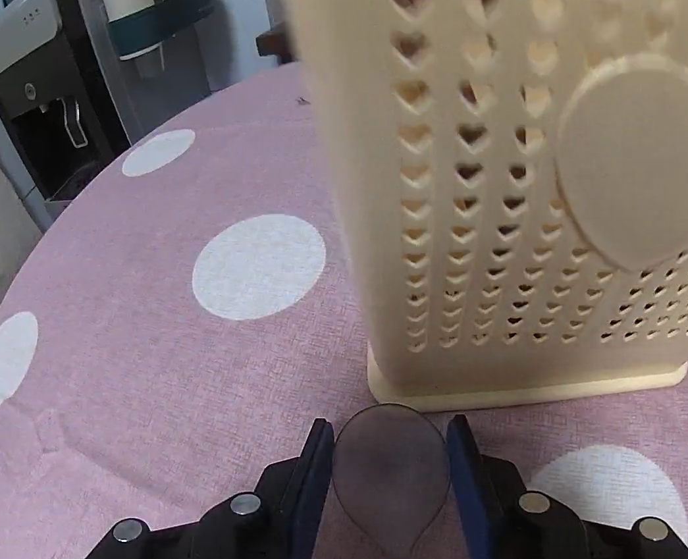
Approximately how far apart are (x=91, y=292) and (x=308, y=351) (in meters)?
0.145

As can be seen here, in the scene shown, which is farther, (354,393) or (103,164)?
(103,164)

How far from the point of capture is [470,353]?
0.352 ft

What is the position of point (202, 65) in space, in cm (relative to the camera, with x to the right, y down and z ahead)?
(-28.7, -42.6, 68.5)

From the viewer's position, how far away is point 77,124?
1.743ft

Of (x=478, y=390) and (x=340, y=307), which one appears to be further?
(x=340, y=307)

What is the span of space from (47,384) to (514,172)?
22.6 centimetres

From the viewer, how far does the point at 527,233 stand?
72 millimetres

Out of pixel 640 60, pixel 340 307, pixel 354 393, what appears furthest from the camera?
pixel 340 307

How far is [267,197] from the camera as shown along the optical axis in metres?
0.229

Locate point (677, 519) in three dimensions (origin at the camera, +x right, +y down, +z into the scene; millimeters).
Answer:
(113, 80, 84)

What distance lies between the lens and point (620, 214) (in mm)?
64

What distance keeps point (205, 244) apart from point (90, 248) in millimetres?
100

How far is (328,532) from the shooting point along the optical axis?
109 mm

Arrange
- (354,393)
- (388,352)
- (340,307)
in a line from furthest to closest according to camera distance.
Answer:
(340,307) → (354,393) → (388,352)

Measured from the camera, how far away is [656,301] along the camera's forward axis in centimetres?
8.5

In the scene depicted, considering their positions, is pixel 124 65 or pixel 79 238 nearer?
pixel 79 238

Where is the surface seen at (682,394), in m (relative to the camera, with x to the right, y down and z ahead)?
(0.133, 0.042, 0.113)

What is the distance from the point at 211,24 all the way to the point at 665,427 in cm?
82.4

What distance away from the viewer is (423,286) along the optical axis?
86mm

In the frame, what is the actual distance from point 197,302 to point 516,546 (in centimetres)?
16.6

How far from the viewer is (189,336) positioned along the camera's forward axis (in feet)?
0.561

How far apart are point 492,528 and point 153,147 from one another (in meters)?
0.365
